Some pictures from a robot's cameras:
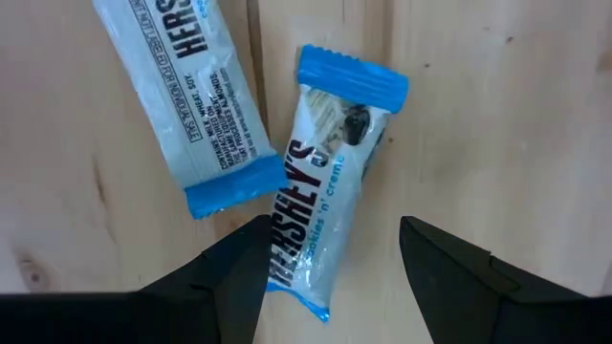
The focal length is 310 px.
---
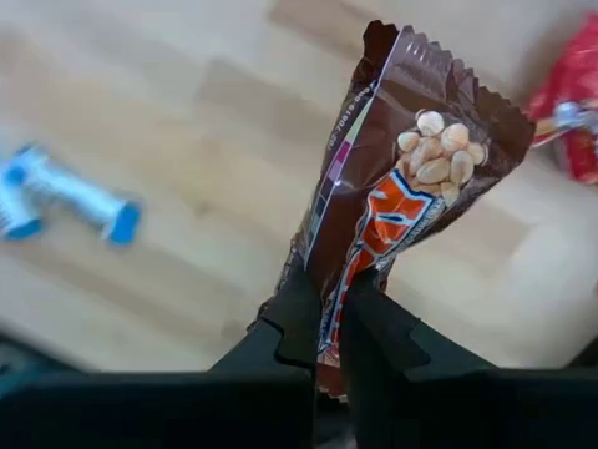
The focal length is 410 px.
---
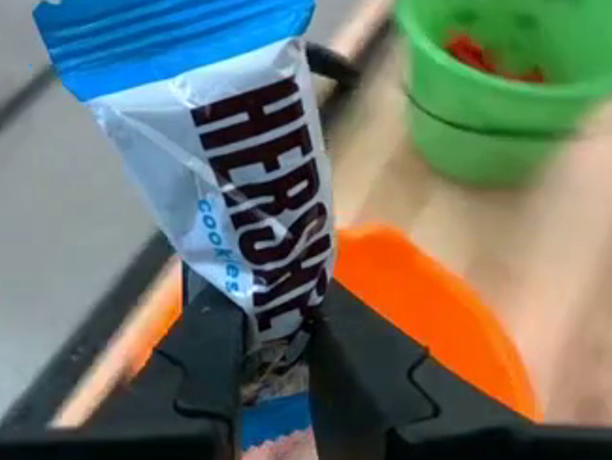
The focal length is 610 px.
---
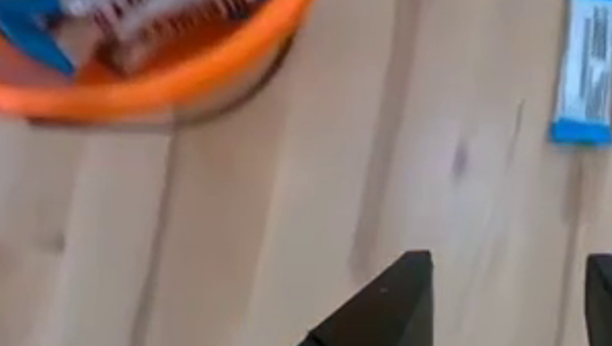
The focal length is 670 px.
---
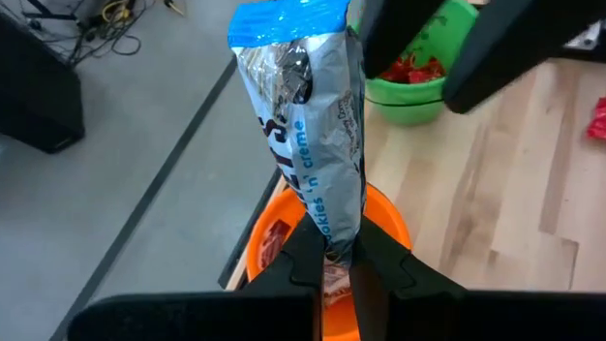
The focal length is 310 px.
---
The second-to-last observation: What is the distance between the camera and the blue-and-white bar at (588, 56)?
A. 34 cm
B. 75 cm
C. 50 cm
A
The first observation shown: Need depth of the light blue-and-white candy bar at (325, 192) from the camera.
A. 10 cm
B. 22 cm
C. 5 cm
A
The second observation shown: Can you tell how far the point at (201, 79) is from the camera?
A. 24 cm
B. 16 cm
A
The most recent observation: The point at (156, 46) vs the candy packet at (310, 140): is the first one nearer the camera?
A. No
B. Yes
A
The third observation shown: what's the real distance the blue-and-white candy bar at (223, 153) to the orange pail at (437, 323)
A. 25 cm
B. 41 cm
A
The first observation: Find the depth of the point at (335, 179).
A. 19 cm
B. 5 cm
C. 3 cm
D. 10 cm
D
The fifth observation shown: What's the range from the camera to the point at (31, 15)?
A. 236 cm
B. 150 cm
A
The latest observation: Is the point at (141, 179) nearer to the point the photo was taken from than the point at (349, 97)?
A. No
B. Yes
A
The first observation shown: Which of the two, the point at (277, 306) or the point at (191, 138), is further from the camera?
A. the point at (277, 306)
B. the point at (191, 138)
A
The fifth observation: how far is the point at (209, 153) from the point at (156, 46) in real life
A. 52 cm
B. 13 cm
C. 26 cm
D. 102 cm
D
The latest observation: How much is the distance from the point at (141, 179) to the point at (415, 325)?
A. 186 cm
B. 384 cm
A
